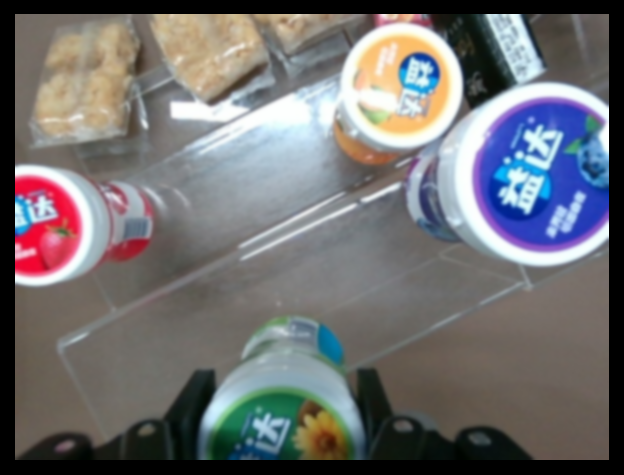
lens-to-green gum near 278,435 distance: 12.6 cm
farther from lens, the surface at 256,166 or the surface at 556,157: the surface at 256,166
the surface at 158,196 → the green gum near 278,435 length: 27.1 cm
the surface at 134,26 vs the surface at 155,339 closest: the surface at 155,339
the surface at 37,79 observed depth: 34.9 cm
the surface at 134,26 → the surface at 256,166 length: 15.3 cm
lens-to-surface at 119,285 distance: 35.5 cm
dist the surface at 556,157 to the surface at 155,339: 19.5 cm
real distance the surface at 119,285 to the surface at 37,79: 18.7 cm
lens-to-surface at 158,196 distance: 35.0 cm
